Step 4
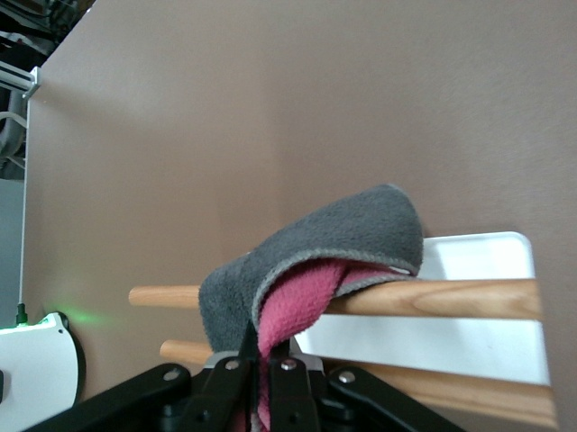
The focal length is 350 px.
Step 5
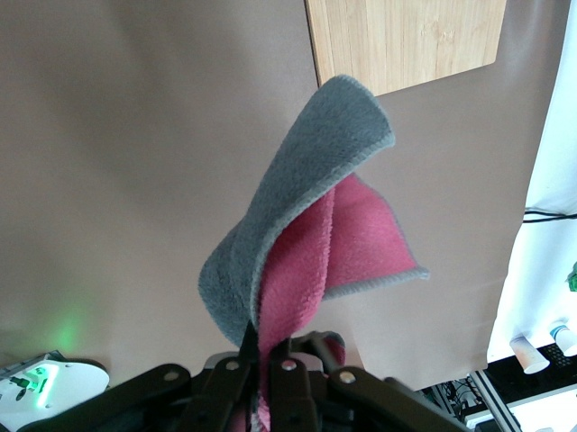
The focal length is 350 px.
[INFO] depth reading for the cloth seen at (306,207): 5.4 inches
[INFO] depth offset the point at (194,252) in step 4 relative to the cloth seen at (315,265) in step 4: 9.8 inches
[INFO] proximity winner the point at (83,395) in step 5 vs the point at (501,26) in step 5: the point at (501,26) in step 5
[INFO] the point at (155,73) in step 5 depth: 15.9 inches
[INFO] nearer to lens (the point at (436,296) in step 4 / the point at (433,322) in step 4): the point at (436,296) in step 4
